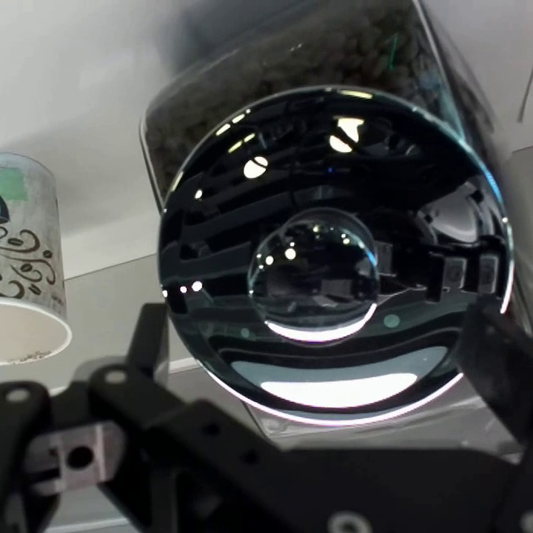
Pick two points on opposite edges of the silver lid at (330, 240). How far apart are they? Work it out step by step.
Actual span ≈ 11.9 cm
Endpoints: (284, 92), (385, 412)
Apparent span = √((385 - 284)² + (412 - 92)²) = 336 px
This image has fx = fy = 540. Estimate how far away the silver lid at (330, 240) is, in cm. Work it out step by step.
Distance = focal length × actual span / apparent span = 540 × 11.9 / 336 = 19.1 cm
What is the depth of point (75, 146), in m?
0.34
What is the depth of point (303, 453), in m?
0.08
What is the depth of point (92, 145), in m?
0.34
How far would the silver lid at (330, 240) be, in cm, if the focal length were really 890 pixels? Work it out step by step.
Distance = focal length × actual span / apparent span = 890 × 11.9 / 336 = 31.5 cm
